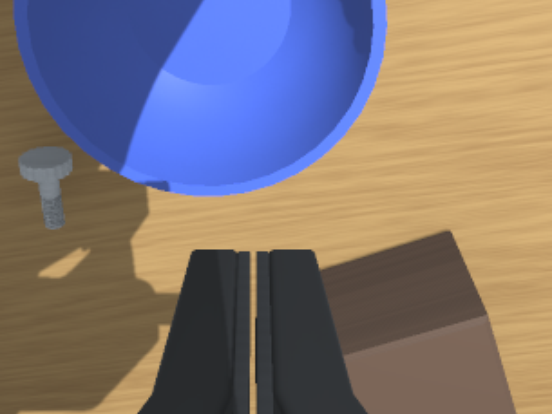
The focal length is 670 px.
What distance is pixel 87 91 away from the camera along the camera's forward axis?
0.166m

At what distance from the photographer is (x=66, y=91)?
0.160 meters

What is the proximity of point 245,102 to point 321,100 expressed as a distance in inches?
0.90

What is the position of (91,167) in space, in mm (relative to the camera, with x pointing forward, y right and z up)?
(197, -55, 12)

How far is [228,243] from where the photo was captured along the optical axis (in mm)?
212

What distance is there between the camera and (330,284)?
20.9 centimetres

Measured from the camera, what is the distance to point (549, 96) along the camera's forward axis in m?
0.189

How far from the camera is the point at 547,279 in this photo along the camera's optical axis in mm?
222

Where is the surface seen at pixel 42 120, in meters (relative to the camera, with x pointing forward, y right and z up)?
(0.189, -0.067, 0.025)

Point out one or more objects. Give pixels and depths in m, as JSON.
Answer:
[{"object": "bowl", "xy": [199, 15], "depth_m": 0.171}, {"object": "block", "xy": [418, 344], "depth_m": 0.179}, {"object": "bolt", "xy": [47, 176], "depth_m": 0.183}]

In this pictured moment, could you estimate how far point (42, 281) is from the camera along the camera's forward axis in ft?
0.718

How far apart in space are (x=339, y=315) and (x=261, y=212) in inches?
1.54

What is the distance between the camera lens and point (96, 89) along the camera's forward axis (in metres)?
0.168
